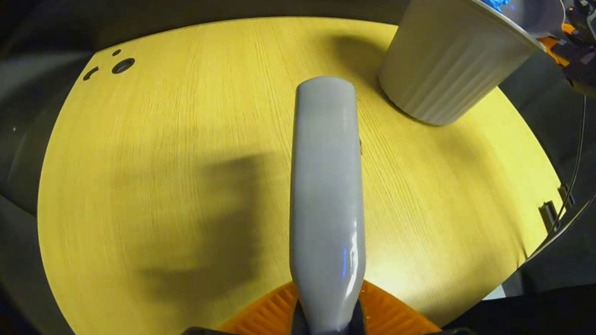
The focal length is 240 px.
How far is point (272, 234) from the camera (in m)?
0.252
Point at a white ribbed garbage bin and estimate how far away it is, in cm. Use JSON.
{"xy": [447, 59], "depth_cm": 25.7}
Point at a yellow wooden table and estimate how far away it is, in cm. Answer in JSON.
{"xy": [166, 145], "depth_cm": 26.2}
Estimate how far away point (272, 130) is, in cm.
31.0
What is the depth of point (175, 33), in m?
0.360
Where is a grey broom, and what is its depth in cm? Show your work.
Pixel: (326, 198)
Edge pixels: (290, 257), (365, 257)
Apparent size = 365 − 290 = 75 px
True size ≈ 3.5 cm
Distance from the camera = focal length × true size ÷ apparent size = 240 × 3.5 ÷ 75 = 11.2 cm
